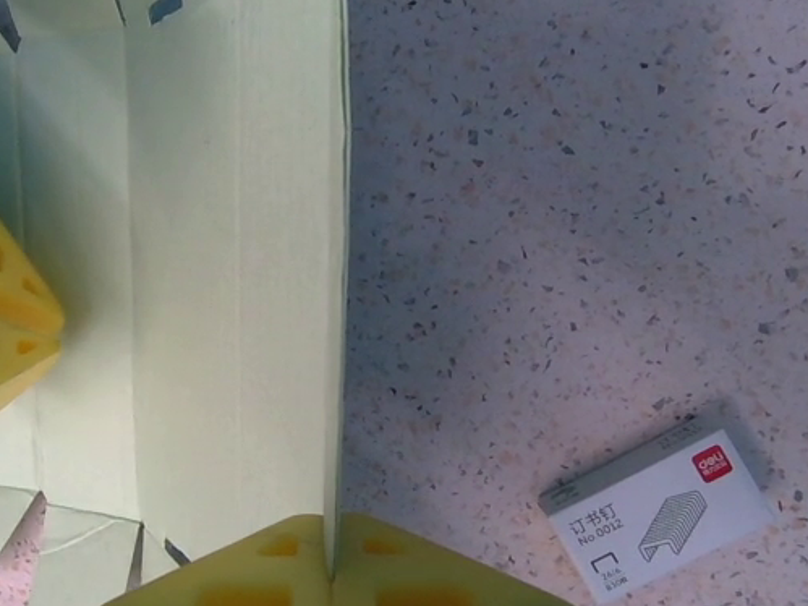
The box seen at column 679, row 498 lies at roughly 17.6 centimetres from the camera.
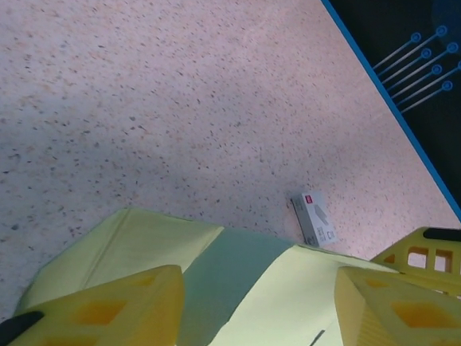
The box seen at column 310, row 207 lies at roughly 30.9 centimetres from the camera.
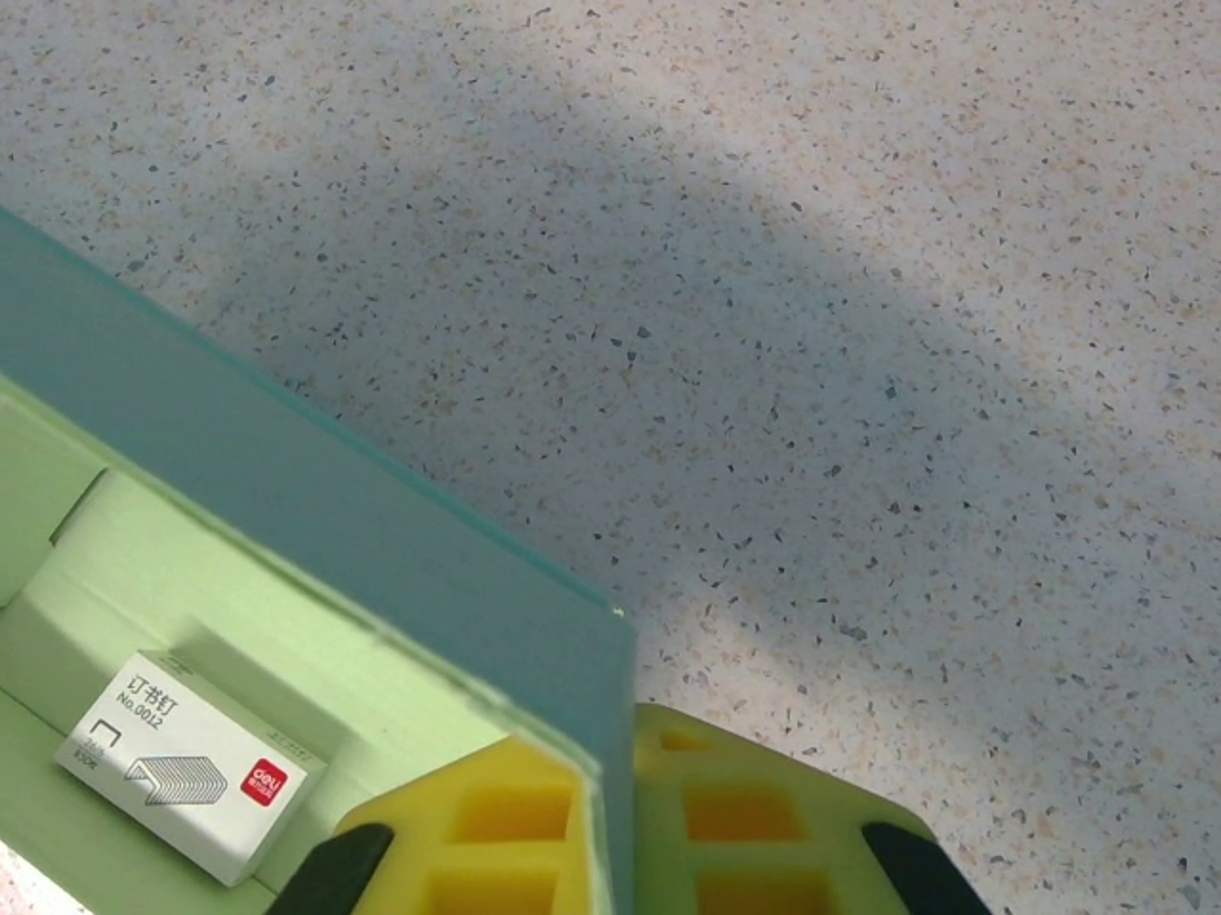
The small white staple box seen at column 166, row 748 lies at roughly 18.3 centimetres from the camera.
